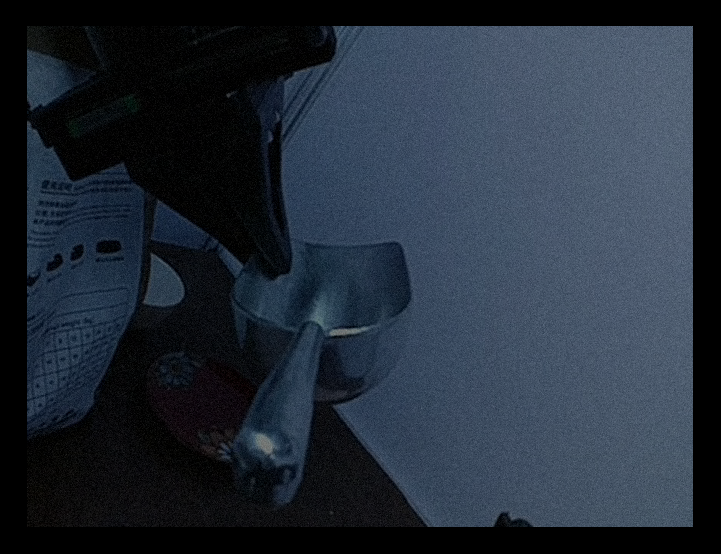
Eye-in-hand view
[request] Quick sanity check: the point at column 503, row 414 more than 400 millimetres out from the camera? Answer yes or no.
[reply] Yes.
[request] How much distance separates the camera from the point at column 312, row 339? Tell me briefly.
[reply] Roughly 113 millimetres.
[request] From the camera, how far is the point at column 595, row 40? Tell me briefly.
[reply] Roughly 586 millimetres.
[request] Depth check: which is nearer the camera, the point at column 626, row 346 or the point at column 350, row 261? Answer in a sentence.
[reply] The closer one is the point at column 350, row 261.
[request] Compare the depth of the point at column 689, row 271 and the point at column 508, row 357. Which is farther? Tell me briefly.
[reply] The point at column 508, row 357.
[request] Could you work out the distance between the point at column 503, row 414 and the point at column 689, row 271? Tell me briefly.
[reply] Somewhere around 273 millimetres.
